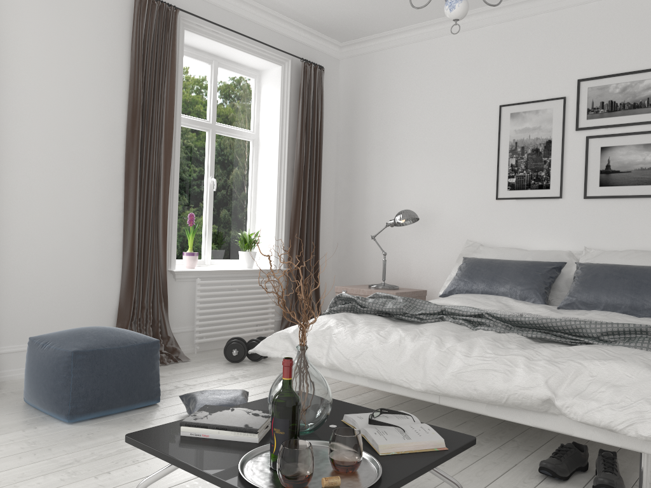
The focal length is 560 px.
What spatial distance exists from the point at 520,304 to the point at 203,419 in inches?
106

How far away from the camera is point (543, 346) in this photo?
257 cm

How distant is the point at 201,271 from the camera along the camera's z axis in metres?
4.60

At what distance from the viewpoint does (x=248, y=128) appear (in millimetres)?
5511

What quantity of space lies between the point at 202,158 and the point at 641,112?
3.57 m

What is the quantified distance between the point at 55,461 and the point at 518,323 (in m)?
2.20

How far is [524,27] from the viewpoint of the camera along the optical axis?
4.72 meters

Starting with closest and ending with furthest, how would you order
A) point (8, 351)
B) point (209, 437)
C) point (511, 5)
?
point (209, 437) → point (8, 351) → point (511, 5)

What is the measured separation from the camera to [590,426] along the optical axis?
86.9 inches

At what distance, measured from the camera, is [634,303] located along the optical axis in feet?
11.6

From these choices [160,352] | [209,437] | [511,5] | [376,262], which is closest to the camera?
[209,437]

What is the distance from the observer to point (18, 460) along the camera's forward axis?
2.31m

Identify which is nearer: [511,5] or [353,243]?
[511,5]

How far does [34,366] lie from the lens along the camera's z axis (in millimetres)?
2891

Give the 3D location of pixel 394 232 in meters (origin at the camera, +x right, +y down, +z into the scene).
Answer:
(0.67, -0.11, 5.50)

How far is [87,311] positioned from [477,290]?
2817 mm

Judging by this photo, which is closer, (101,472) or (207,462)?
(207,462)

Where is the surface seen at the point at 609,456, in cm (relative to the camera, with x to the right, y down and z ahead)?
(115, 86, 228)

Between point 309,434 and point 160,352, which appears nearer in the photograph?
point 309,434

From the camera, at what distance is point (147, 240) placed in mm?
4217

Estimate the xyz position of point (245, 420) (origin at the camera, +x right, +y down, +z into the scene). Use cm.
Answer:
(-26, 57, 183)

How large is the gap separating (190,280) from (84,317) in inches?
35.5

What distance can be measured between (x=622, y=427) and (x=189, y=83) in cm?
426
